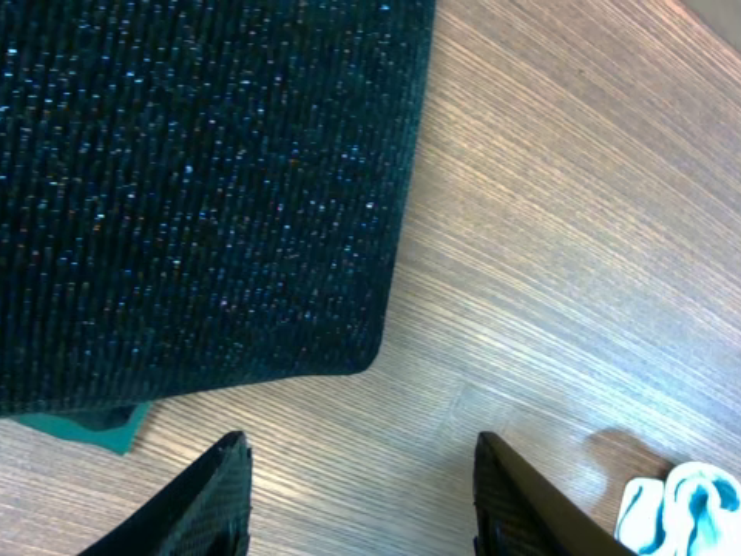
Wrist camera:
1. Should a person facing the camera turn right to look at the cloth located at (686, 515)?
no
2. Would rotating the camera to the left push the cloth located at (686, 515) further from the centre of view?
yes
3. Which side of the image, left or right, is farther from the black knit garment located at (144, 153)?
right
